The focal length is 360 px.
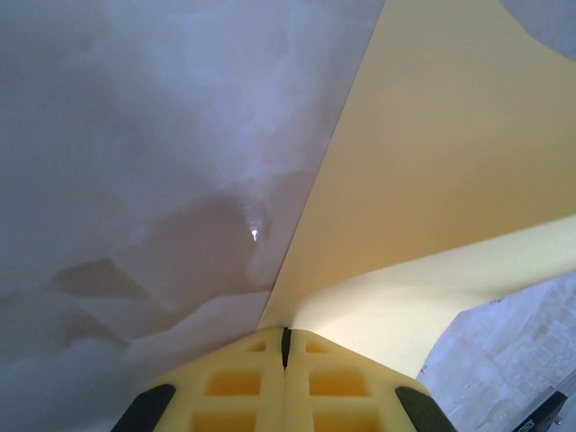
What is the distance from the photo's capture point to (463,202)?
96mm

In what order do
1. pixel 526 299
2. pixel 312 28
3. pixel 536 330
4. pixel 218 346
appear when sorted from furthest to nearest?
pixel 536 330
pixel 526 299
pixel 218 346
pixel 312 28

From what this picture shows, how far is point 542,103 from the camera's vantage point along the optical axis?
0.099 metres

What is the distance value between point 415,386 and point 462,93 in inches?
2.70

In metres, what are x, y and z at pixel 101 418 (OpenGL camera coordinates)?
(-0.038, -0.042, -0.073)

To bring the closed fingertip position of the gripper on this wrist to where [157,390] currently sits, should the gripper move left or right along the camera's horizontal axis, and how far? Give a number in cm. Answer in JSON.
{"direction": "left", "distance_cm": 2.3}

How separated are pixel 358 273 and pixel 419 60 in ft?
0.170

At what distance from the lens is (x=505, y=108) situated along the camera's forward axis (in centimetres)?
9.4

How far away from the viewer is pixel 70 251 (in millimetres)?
56

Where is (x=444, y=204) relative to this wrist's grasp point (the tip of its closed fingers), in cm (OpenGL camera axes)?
(4.2, 3.8, 0.0)

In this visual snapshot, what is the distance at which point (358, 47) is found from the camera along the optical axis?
0.069 metres

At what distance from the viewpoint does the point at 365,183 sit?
0.272ft

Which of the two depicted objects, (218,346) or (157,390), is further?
(218,346)

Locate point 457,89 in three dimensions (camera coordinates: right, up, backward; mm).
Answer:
(43, 32, -85)

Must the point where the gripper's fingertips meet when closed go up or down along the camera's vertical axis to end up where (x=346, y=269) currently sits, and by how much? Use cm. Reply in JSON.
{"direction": "up", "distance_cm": 2.2}

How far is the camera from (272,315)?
8.8 centimetres

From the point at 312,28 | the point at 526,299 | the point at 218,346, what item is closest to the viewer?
the point at 312,28

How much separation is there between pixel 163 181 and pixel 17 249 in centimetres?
2.3

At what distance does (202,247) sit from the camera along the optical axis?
0.069 m

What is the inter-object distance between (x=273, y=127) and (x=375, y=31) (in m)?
0.029

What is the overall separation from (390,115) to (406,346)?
0.307ft

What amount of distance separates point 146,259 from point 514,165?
0.100m

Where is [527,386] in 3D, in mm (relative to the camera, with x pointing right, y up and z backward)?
(211, -144, -300)

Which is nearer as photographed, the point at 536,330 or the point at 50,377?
the point at 50,377

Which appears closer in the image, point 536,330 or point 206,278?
point 206,278

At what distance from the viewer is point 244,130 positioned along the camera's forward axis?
0.064 m

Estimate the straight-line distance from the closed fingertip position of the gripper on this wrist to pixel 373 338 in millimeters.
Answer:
39
